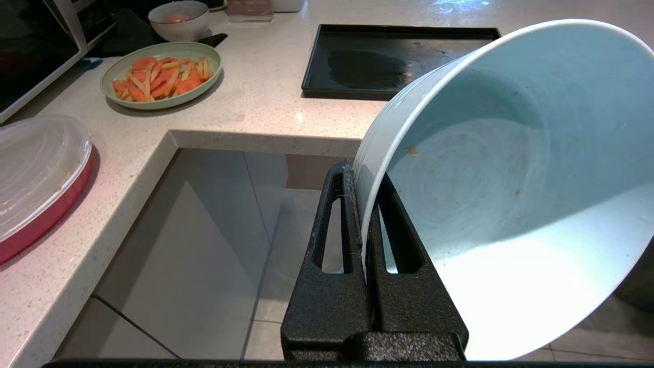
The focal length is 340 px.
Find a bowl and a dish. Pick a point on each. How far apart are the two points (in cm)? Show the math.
Bowl: at (189, 29), depth ≈ 62.5 cm
Dish: at (178, 50), depth ≈ 61.9 cm
Difference across the image ≈ 4.5 cm
Depth difference = 62.5 − 61.9 = 0.6 cm
Total distance = √(difference across the image² + depth difference²) = √(4.5² + 0.6²) = 4.5 cm
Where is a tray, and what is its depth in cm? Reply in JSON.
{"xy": [369, 59], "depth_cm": 61.8}
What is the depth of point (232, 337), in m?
0.866
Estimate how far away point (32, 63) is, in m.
0.509
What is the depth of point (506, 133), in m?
0.202
